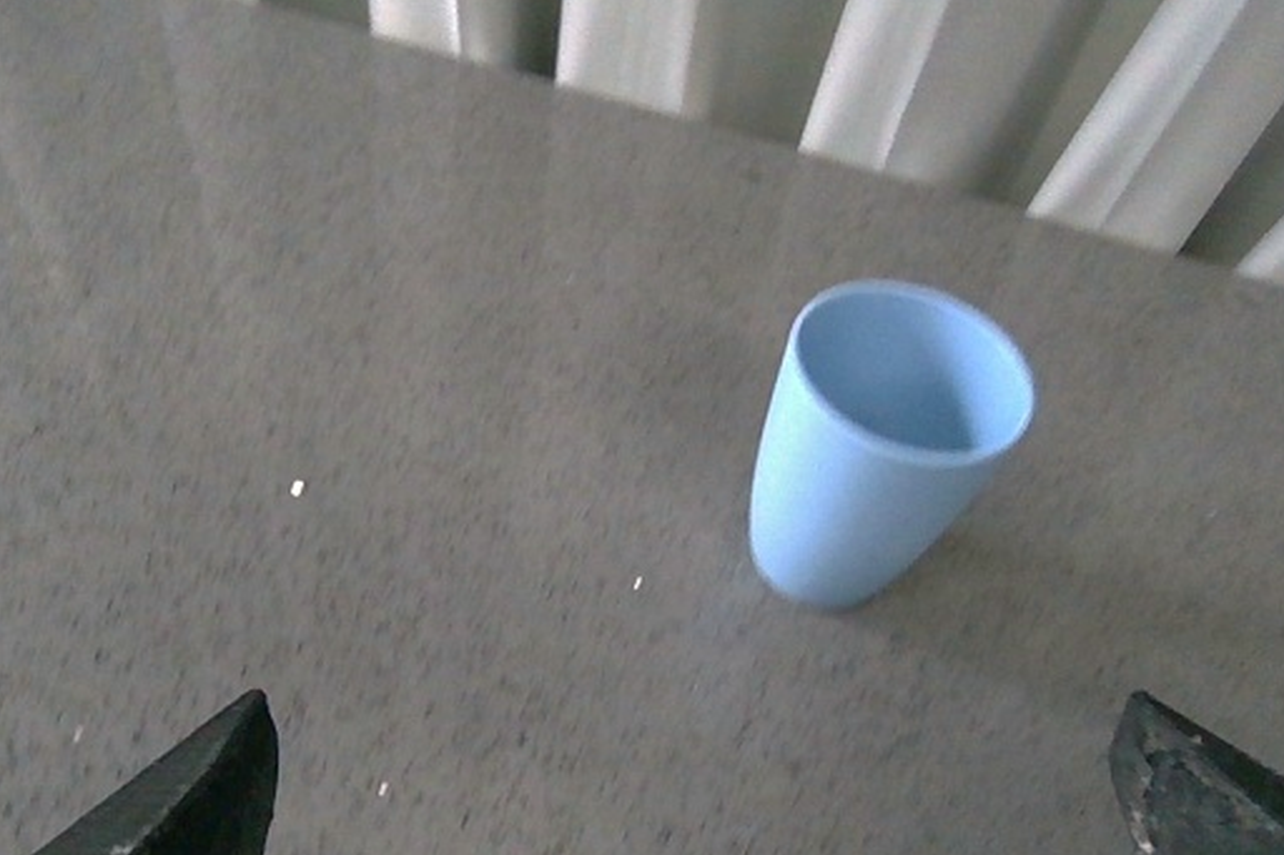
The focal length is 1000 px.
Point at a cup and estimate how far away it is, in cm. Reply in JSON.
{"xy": [901, 402], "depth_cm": 36.0}
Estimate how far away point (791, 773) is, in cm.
33.8
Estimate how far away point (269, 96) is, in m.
0.57
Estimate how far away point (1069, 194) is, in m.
0.55
